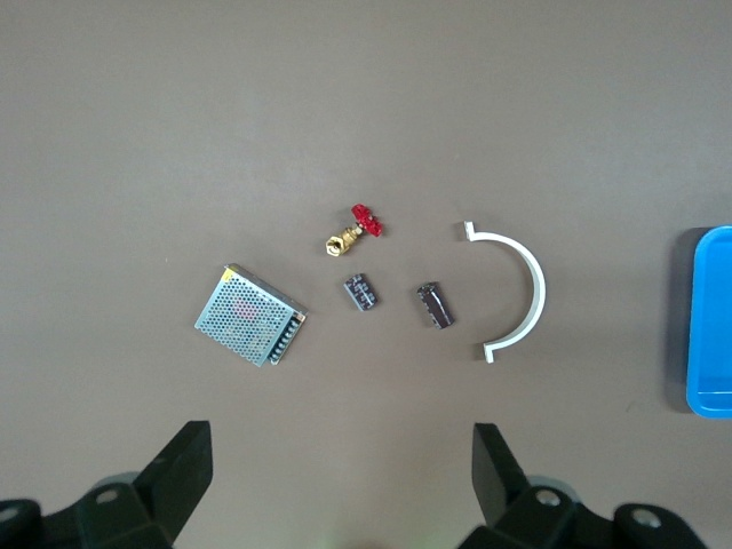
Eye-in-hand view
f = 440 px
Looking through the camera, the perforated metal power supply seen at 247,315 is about 61.1cm away.
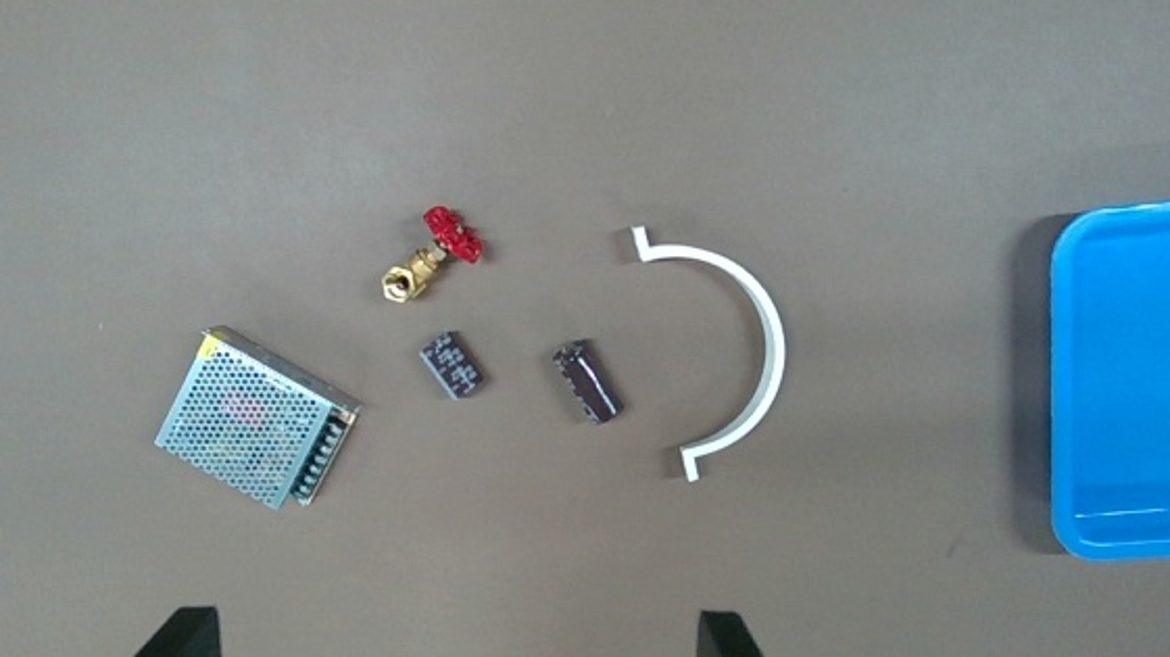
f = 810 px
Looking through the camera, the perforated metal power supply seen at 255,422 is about 61.7cm away.
